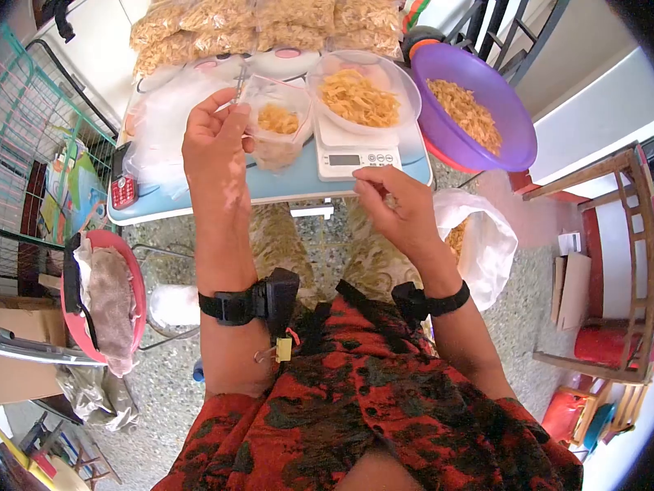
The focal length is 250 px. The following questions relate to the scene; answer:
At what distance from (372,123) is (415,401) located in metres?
0.361

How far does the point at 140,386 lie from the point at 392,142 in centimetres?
124.0

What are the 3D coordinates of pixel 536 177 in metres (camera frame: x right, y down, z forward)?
(1.075, -0.344, 0.915)

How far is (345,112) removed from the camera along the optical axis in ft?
1.096

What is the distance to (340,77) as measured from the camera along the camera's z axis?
33.5 centimetres

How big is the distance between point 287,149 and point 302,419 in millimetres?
309

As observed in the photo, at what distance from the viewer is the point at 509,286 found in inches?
38.82

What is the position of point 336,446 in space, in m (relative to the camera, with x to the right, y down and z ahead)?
(0.010, 0.159, 0.154)

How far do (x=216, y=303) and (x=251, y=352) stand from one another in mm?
71

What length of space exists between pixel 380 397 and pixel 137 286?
46.2cm

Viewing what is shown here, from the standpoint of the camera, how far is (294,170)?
0.376m

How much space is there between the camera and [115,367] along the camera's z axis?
1.035 feet

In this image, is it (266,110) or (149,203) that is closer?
(266,110)

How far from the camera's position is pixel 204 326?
0.237 m

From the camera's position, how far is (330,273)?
2.870ft

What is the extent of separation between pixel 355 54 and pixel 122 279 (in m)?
0.646

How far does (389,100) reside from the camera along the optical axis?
0.356 m

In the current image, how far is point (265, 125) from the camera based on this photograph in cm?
29.0

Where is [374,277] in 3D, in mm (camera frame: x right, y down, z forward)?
(97, 64, 503)
